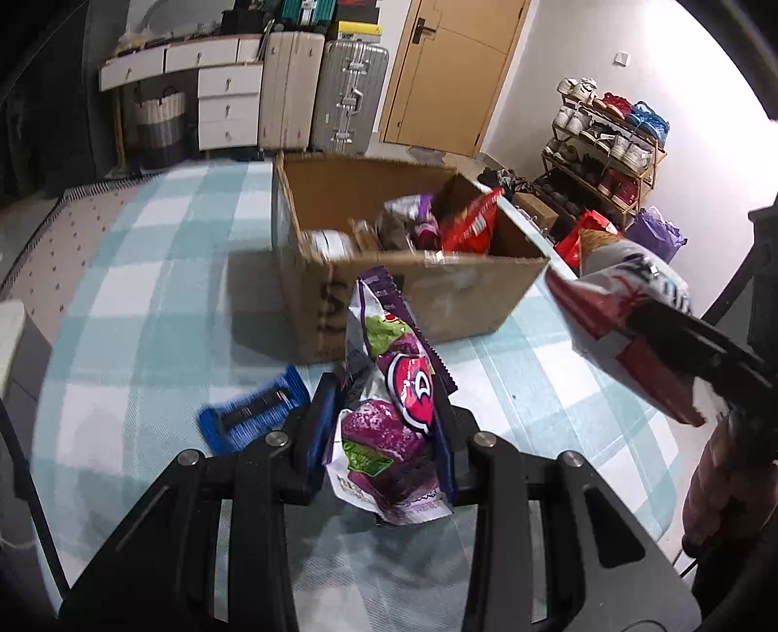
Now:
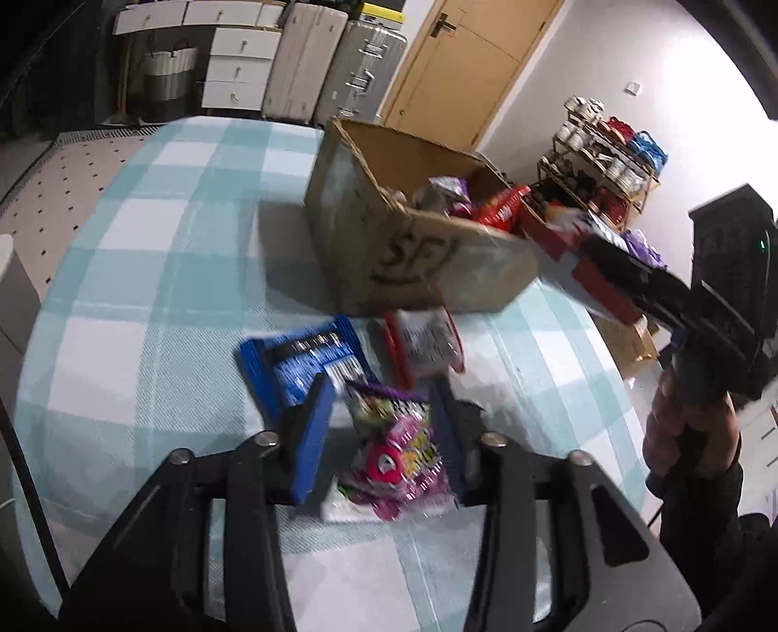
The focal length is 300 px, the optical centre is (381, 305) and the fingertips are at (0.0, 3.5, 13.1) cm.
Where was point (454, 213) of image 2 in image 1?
[415, 237]
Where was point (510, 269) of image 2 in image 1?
[484, 290]
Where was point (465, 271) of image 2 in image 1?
[428, 303]
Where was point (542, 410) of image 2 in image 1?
[543, 437]
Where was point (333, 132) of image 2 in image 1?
[276, 174]
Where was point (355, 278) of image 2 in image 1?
[304, 330]
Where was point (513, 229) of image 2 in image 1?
[493, 240]
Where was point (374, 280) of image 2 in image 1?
[322, 331]
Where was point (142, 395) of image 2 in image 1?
[127, 450]
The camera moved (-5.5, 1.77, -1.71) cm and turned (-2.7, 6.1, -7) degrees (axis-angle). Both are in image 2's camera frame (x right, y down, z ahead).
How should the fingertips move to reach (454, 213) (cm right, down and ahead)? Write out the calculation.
Same point in image 1: (415, 237)
Lens distortion: small
With the camera's turn undone = (415, 237) rotated by (2.7, -6.1, 7) degrees = (392, 225)
Parallax in x = 392 − 454 = -62 px
Pixels from centre = 392 − 381 = 11 px
Depth = (focal length × move right − pixels from centre × move ahead) ÷ parallax = (300 × (-5.5) − 11 × (-1.71)) ÷ (-62) = (-1650 − (-18.81)) ÷ (-62) = -1631.19 ÷ (-62) = 26.3 cm
Right of the camera ≈ 6.8 cm
Down from the camera ≈ -8.5 cm
From the fingertips = (right, down, depth) − fingertips = (6.8, -8.5, 26.3) − (0.0, 3.5, 13.1) = (6.8, -12.0, 13.2) cm
Would the fingertips close on that exact spot? no
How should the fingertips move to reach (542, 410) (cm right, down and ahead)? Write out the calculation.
Same point in image 1: (543, 437)
Lens distortion: large, but it mostly cancels out here
With the camera's turn undone = (543, 437) rotated by (2.7, -6.1, 7) degrees = (486, 430)
Parallax in x = 486 − 542 = -56 px
Pixels from centre = 486 − 381 = 105 px
Depth = (focal length × move right − pixels from centre × move ahead) ÷ parallax = (300 × (-5.5) − 105 × (-1.71)) ÷ (-56) = (-1650 − (-179.55)) ÷ (-56) = -1470.45 ÷ (-56) = 26.3 cm
Right of the camera ≈ 16.6 cm
Down from the camera ≈ 10.8 cm
From the fingertips = (right, down, depth) − fingertips = (16.6, 10.8, 26.3) − (0.0, 3.5, 13.1) = (16.6, 7.3, 13.2) cm
Would the fingertips close on that exact spot? no
